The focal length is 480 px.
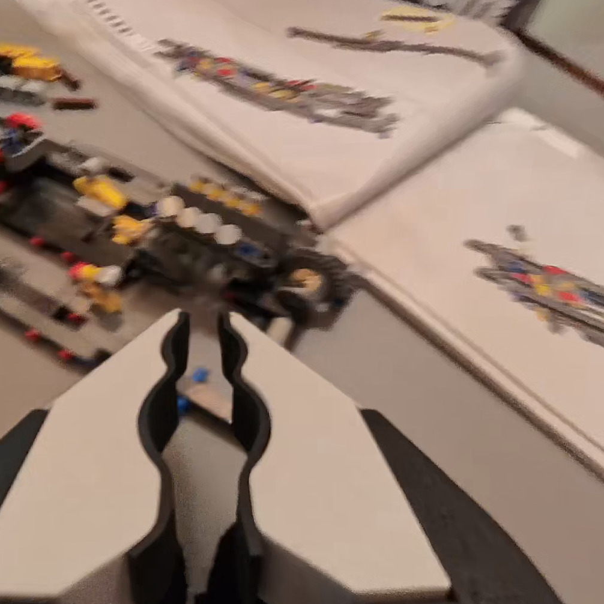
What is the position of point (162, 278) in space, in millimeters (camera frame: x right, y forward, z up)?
(-61, 202, 8)

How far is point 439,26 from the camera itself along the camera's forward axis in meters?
0.353

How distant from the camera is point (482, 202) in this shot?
0.958ft

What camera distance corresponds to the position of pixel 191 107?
27.8 cm

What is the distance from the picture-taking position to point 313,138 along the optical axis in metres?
0.276

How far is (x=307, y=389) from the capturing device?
101 mm

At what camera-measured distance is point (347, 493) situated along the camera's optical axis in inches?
3.02

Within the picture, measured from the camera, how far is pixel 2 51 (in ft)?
0.887

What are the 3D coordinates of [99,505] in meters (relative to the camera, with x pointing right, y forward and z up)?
(-0.031, 0.067, -0.032)

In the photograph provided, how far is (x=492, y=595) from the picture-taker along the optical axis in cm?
6.4

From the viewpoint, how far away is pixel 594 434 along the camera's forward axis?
21.6cm

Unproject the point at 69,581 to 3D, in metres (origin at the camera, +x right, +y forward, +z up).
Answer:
(-0.031, 0.055, -0.037)
